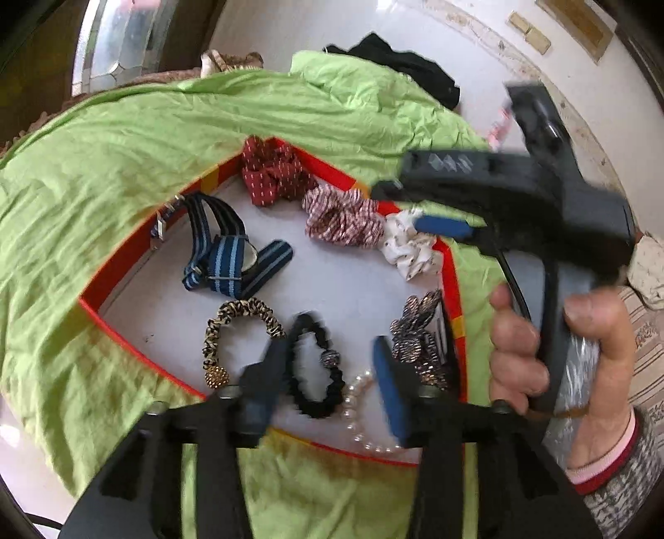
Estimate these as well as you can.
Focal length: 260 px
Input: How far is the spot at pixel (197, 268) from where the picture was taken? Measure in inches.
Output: 5.3 inches.
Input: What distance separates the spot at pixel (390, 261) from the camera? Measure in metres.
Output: 0.247 metres.
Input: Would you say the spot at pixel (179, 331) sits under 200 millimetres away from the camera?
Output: Yes.
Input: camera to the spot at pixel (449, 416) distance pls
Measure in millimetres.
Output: 62 millimetres.
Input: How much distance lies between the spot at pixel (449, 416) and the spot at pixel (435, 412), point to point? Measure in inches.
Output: 0.2 inches.
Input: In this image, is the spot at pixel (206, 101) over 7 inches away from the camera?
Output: Yes.
